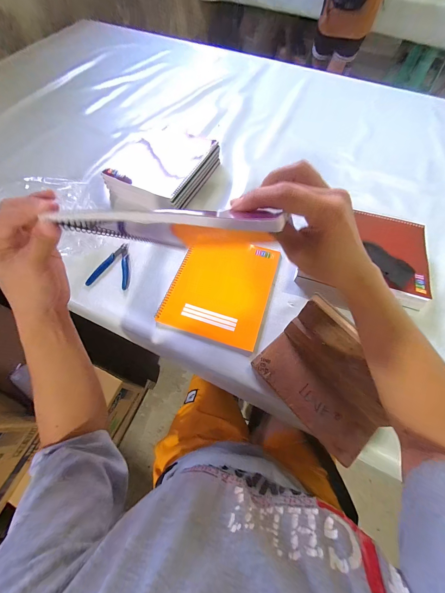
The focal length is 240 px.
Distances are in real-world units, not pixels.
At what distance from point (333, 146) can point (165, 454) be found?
3.098 feet

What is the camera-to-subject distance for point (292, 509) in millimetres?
241

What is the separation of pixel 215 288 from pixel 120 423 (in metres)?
0.77

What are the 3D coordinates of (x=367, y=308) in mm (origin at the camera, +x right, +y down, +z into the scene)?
(134, 11, 223)

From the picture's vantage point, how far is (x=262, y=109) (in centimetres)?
80.2

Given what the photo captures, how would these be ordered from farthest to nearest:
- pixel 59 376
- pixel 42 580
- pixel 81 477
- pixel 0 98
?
pixel 0 98 → pixel 59 376 → pixel 81 477 → pixel 42 580

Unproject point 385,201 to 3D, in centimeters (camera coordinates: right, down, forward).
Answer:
(44.2, -25.7, 65.6)

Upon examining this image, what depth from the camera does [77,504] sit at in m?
0.22

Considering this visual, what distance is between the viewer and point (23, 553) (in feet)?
0.60

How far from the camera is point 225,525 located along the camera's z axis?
0.700 feet

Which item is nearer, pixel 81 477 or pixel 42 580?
pixel 42 580

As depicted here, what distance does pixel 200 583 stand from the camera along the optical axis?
0.561 ft

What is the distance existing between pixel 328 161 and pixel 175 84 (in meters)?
0.68

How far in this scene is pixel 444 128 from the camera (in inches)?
30.38

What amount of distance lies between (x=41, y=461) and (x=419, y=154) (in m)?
1.10

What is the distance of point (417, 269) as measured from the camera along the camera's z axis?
49.9 centimetres

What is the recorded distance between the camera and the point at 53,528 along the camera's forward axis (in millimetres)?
199

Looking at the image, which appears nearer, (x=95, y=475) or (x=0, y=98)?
(x=95, y=475)

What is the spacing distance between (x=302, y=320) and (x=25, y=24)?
169.4cm

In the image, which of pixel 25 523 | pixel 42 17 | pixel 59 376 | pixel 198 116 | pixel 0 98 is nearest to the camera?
pixel 25 523

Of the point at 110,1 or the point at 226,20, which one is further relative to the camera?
the point at 226,20

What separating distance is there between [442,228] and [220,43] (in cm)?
232.5

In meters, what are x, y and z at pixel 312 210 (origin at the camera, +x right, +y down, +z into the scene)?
(0.064, -0.062, 0.173)
